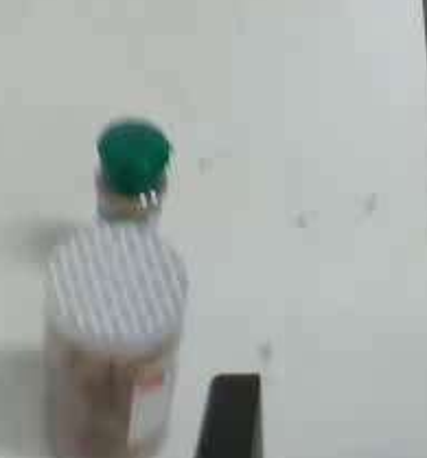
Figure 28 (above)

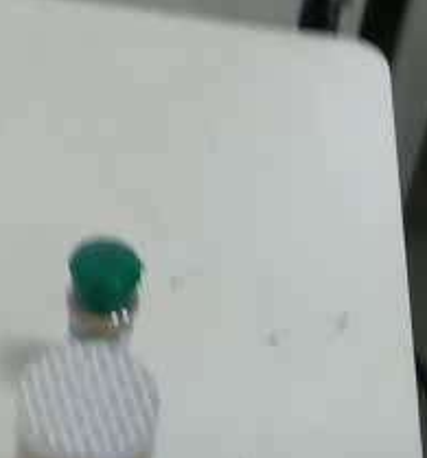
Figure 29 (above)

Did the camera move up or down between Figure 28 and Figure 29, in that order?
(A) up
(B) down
A
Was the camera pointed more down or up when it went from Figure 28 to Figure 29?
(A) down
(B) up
B
